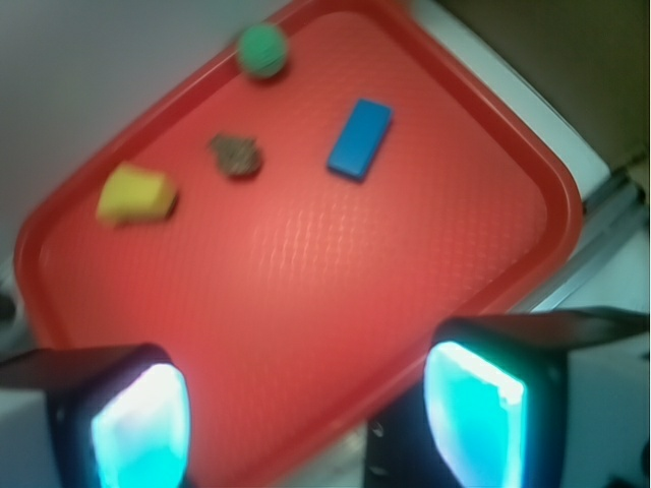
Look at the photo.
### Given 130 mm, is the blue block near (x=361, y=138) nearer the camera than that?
Nope.

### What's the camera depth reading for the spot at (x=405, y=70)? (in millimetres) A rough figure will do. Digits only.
277

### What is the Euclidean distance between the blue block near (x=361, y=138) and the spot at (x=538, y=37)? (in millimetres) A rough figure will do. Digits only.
153

